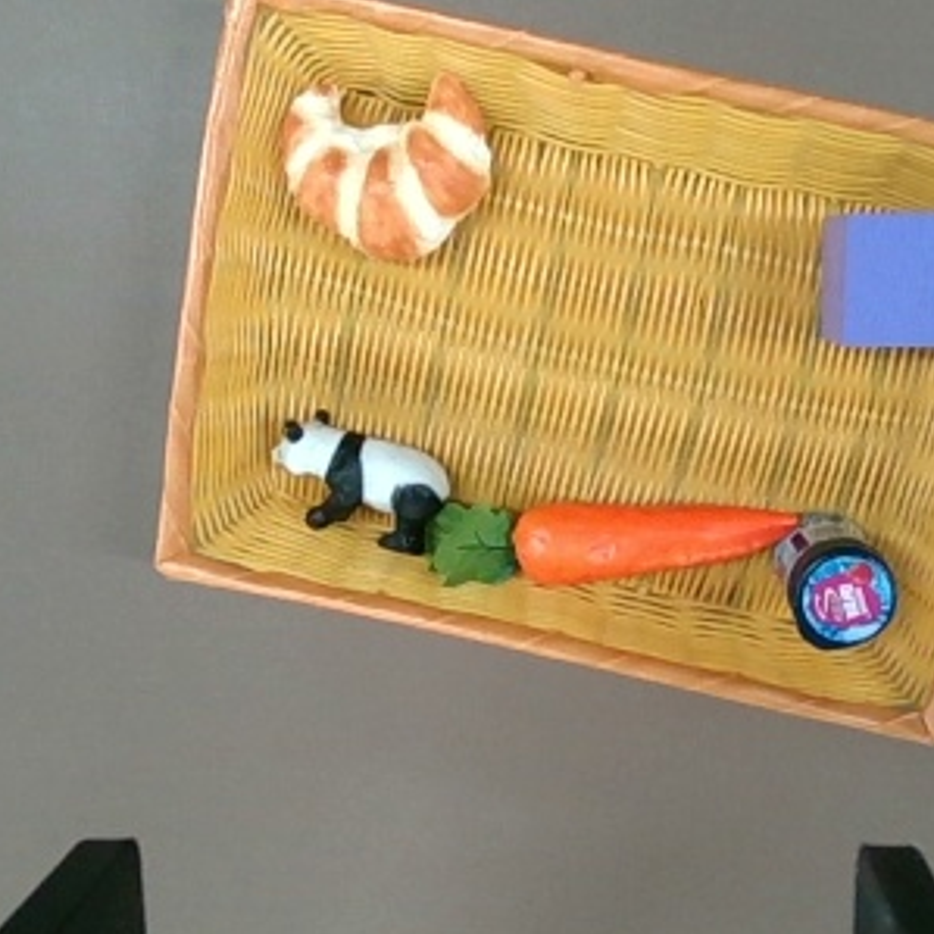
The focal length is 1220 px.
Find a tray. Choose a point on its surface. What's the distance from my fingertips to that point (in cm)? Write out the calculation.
Where the fingertips would meet: pixel (499, 918), depth ~ 16.4 cm
Tray: pixel (610, 338), depth ~ 62.6 cm
Ahead = object depth - fingertip depth = 62.6 - 16.4 = 46.2 cm
Right of the fingertips ~ 2.9 cm
Down from the fingertips ~ -12.5 cm
Distance = sqrt(ahead**2 + right**2 + down**2) = sqrt(46.2**2 + 2.9**2 + (-12.5)**2) = 47.9 cm
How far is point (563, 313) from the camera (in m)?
0.62
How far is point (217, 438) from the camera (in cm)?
60.3
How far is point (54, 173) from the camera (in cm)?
62.8
